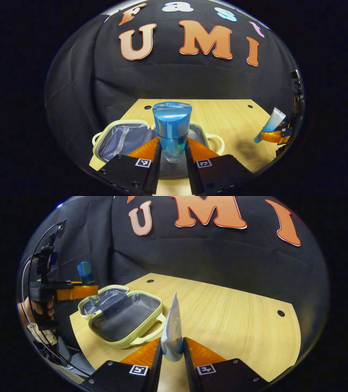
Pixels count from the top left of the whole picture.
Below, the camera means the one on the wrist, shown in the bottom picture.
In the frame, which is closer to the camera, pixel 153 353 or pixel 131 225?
pixel 153 353

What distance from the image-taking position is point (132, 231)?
0.654 m

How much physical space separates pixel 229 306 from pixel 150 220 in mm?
742

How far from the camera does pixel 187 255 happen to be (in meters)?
0.580

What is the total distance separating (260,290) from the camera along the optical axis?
44.7 centimetres

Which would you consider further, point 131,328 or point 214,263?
point 214,263

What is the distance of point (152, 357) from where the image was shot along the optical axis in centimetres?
9.0

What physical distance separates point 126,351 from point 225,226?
27.25 inches

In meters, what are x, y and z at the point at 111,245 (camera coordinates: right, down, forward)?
(-0.642, -0.567, 0.827)

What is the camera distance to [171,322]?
123 mm

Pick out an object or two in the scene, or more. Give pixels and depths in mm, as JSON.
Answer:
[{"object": "tube", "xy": [172, 329], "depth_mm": 117}, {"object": "open suitcase", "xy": [123, 320], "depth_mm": 403}]

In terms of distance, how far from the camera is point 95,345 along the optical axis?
0.288 metres

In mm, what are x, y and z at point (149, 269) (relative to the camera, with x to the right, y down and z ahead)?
(-205, -230, 845)

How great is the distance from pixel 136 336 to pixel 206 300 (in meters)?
0.366

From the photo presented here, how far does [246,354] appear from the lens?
0.225 meters

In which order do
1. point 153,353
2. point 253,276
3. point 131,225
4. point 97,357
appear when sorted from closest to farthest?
point 153,353 → point 97,357 → point 253,276 → point 131,225

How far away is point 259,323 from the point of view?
0.315 metres

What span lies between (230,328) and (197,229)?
529 millimetres
